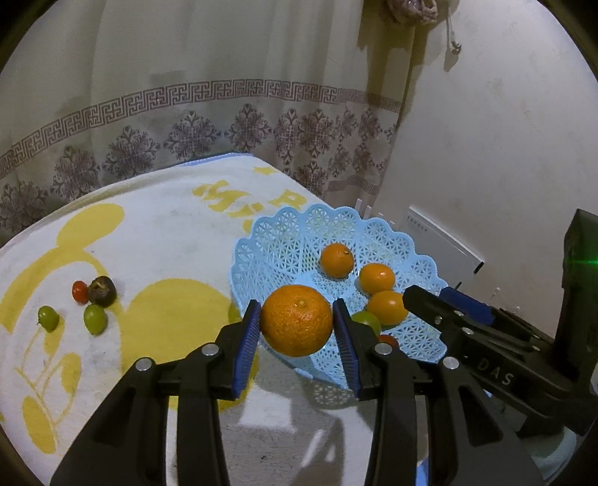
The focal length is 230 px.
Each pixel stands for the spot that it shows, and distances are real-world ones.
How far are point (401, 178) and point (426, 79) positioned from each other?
0.468m

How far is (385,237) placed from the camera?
0.894ft

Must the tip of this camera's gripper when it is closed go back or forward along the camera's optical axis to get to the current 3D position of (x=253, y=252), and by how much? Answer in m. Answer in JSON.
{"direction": "forward", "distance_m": 0.089}

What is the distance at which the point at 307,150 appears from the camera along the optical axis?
24.87 inches

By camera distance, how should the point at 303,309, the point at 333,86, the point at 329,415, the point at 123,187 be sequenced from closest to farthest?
the point at 303,309, the point at 329,415, the point at 123,187, the point at 333,86

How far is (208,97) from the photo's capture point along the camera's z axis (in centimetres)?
42.3

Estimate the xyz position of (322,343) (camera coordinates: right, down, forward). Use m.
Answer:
(0.013, 0.049, 0.110)

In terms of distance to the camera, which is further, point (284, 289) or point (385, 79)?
point (385, 79)

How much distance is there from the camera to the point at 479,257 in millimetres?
736

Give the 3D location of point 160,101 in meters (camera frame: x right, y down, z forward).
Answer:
(-0.298, -0.317, 0.361)

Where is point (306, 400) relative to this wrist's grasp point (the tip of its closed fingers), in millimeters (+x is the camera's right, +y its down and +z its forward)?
(9, 96, 34)

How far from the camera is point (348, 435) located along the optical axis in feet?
0.457

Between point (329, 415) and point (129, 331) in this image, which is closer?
point (329, 415)

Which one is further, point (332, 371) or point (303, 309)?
point (332, 371)

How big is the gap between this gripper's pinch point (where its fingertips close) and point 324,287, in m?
0.122

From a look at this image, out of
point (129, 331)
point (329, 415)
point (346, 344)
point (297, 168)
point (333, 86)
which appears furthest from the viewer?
point (297, 168)

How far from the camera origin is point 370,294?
24.4 cm

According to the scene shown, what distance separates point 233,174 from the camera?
0.406m

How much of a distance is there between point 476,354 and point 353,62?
867 mm

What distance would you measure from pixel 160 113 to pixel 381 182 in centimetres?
92.2

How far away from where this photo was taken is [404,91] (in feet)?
2.240

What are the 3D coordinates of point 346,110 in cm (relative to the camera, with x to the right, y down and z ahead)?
(18.4, -50.4, 72.6)

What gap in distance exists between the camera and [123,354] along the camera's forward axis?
0.525 ft

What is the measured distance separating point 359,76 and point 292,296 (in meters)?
0.869

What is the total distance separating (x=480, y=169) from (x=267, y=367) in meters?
0.929

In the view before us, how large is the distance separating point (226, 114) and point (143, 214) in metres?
0.336

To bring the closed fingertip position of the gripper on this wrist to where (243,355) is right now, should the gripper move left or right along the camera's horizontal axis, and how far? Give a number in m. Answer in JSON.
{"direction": "left", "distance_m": 0.020}
